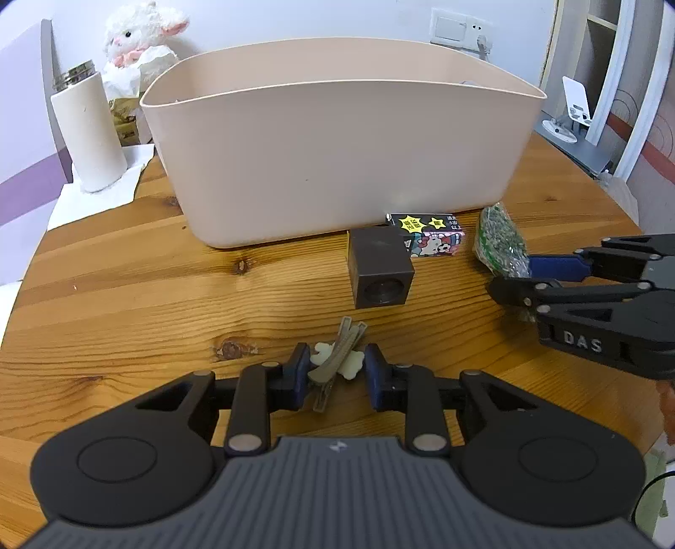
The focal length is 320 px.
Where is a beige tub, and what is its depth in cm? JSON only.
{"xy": [338, 160], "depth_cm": 17.3}
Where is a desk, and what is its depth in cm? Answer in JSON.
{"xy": [127, 270], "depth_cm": 20.8}
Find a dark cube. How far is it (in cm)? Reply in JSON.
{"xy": [380, 270], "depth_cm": 17.3}
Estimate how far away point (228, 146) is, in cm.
14.8
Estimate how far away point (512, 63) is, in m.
0.595
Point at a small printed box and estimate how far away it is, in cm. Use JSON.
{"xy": [435, 236], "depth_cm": 20.5}
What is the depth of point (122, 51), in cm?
30.5
